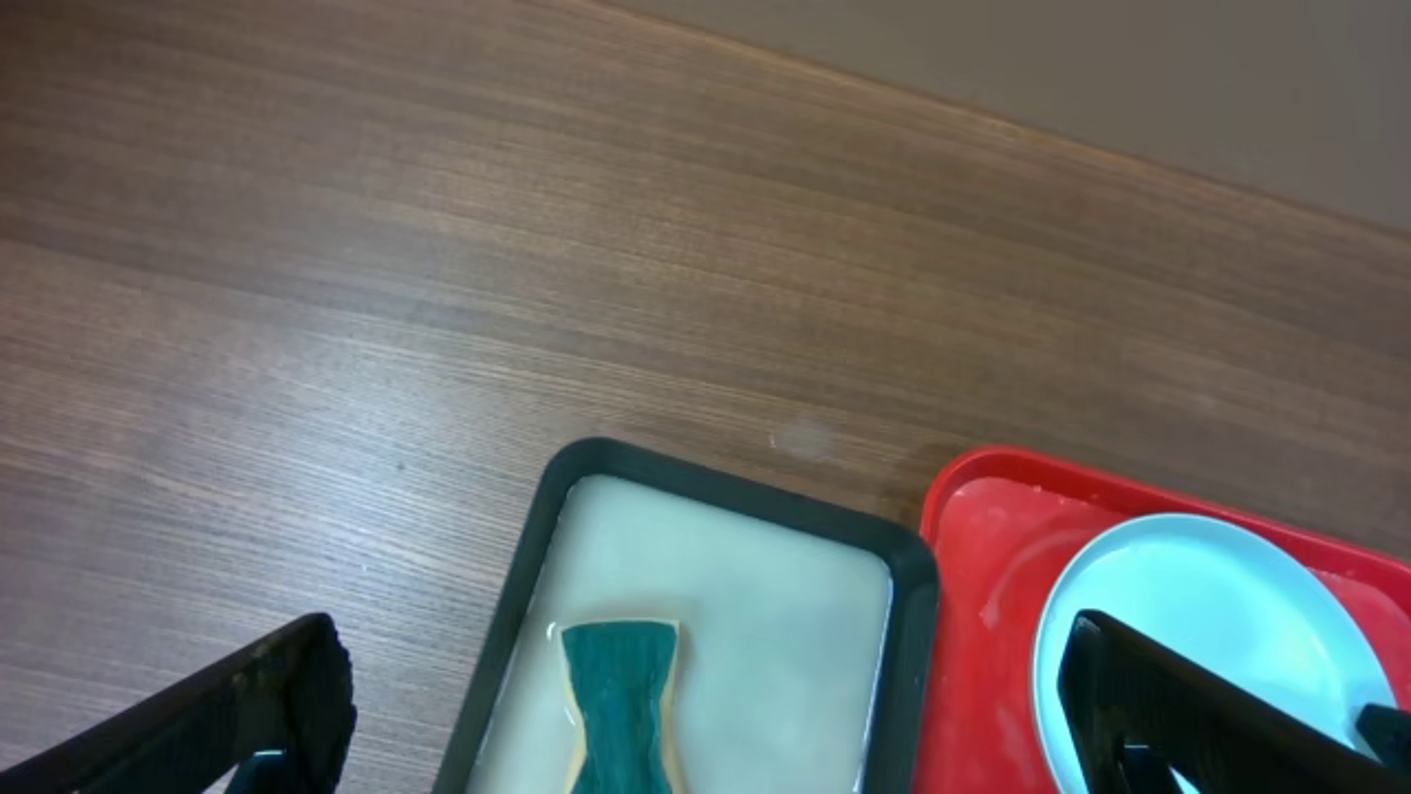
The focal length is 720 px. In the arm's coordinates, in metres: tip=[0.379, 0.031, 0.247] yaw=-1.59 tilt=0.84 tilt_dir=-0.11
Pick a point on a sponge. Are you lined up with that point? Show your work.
Sponge: at (620, 651)
Where the gripper would land if lowered vertically: (649, 671)
Error right in the picture ≈ -0.012 m
Error up in the picture ≈ 0.008 m
Picture right, in the arm's axes = (cos(yaw), sin(yaw)) = (cos(-1.59), sin(-1.59)) = (-0.019, -1.000)
Picture up, in the arm's axes = (-sin(yaw), cos(yaw)) = (1.000, -0.019)
Move = error right · picture right + error up · picture up = -0.012 · (-0.019, -1.000) + 0.008 · (1.000, -0.019) = (0.008, 0.012) m
Goal = tip + move = (0.379, 0.031) + (0.008, 0.012) = (0.387, 0.043) m
Length of the move = √(0.008² + 0.012²) = 0.014 m
Lined up (within 0.02 m)? 0.014 < 0.02, so yes
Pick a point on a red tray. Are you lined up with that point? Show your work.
Red tray: at (1021, 506)
Where the gripper would land if lowered vertically: (649, 671)
Error right in the picture ≈ 0.195 m
Error up in the picture ≈ 0.085 m
Picture right, in the arm's axes = (cos(yaw), sin(yaw)) = (cos(-1.59), sin(-1.59)) = (-0.019, -1.000)
Picture up, in the arm's axes = (-sin(yaw), cos(yaw)) = (1.000, -0.019)
Move = error right · picture right + error up · picture up = 0.195 · (-0.019, -1.000) + 0.085 · (1.000, -0.019) = (0.081, -0.197) m
Goal = tip + move = (0.379, 0.031) + (0.081, -0.197) = (0.460, -0.166) m
Length of the move = √(0.081² + (-0.197)²) = 0.213 m
Lined up (within 0.02 m)? 0.213 ≥ 0.02, so no
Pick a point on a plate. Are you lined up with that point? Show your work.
Plate: at (1182, 574)
Where the gripper would land if lowered vertically: (649, 671)
Error right in the picture ≈ 0.275 m
Error up in the picture ≈ 0.050 m
Picture right, in the arm's axes = (cos(yaw), sin(yaw)) = (cos(-1.59), sin(-1.59)) = (-0.019, -1.000)
Picture up, in the arm's axes = (-sin(yaw), cos(yaw)) = (1.000, -0.019)
Move = error right · picture right + error up · picture up = 0.275 · (-0.019, -1.000) + 0.050 · (1.000, -0.019) = (0.045, -0.276) m
Goal = tip + move = (0.379, 0.031) + (0.045, -0.276) = (0.424, -0.245) m
Length of the move = √(0.045² + (-0.276)²) = 0.280 m
Lined up (within 0.02 m)? 0.280 ≥ 0.02, so no
